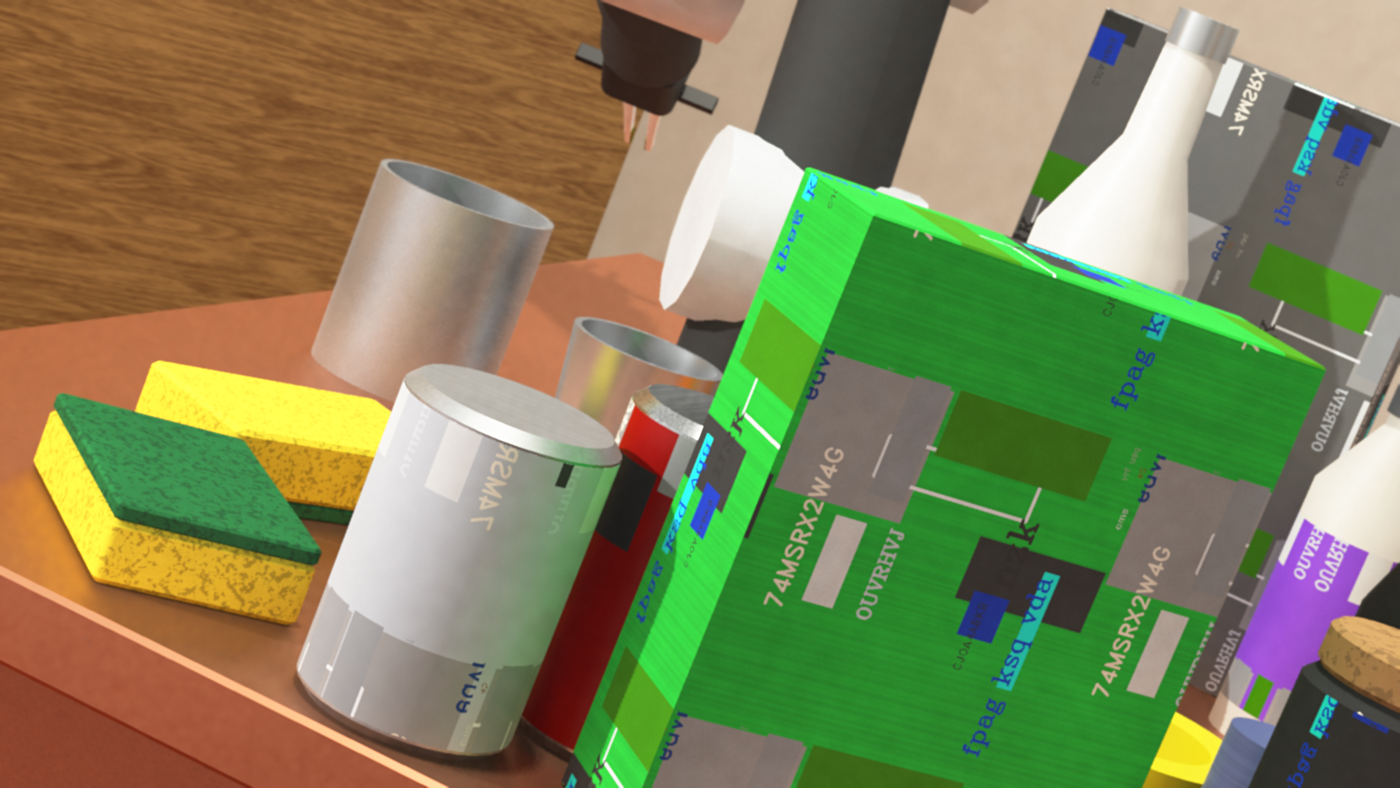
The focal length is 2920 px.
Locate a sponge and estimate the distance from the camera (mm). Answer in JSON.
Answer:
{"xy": [175, 511], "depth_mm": 967}

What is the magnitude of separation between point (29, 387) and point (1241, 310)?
58.4 centimetres

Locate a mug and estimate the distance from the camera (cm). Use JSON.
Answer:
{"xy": [429, 279], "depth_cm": 134.5}

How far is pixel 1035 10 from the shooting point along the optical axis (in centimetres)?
442.0

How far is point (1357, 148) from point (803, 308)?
1.904ft

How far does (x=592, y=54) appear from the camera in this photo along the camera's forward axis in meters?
1.797

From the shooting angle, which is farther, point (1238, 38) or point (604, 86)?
point (1238, 38)

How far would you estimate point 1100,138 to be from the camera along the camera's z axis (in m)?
1.422

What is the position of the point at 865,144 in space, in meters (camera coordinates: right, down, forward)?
(0.076, -0.115, 1.338)

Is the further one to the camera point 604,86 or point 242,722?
point 604,86

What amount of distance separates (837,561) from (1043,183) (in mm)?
582

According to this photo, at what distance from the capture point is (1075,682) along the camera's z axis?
0.927 m

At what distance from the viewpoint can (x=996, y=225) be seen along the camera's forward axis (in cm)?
442.4

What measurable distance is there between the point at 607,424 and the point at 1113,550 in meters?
0.348

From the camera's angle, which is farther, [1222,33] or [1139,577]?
[1222,33]

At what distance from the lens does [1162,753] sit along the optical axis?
1233 mm

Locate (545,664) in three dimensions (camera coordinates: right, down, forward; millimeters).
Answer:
(-52, 90, 975)

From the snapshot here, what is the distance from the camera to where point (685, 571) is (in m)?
0.904

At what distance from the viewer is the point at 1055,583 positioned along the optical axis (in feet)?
2.996
